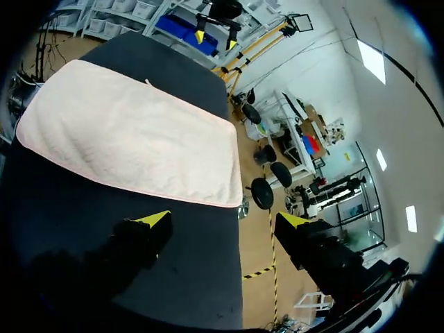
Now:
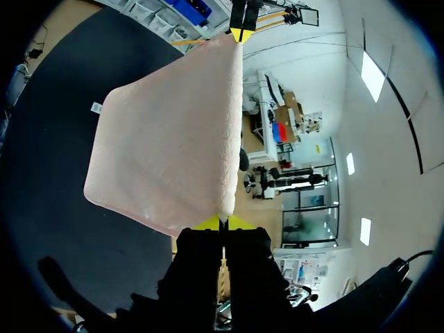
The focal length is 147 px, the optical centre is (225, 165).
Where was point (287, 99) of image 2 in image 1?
[308, 112]
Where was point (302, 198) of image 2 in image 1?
[342, 212]
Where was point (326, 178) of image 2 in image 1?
[363, 180]
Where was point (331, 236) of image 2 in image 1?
[377, 241]
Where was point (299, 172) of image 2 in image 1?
[336, 182]
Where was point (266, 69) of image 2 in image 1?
[282, 87]
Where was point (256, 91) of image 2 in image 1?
[278, 111]
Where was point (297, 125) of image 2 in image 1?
[323, 137]
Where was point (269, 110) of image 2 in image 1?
[296, 125]
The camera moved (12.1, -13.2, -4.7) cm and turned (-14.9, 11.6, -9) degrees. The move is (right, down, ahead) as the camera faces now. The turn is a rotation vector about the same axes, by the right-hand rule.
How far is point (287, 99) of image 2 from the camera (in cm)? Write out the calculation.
Match in image 1: (308, 112)
Lens distortion: too large to triangulate
Depth ≈ 218.7 cm
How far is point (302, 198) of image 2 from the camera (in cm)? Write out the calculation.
Match in image 1: (342, 212)
Lens distortion: too large to triangulate
Depth ≈ 369.9 cm
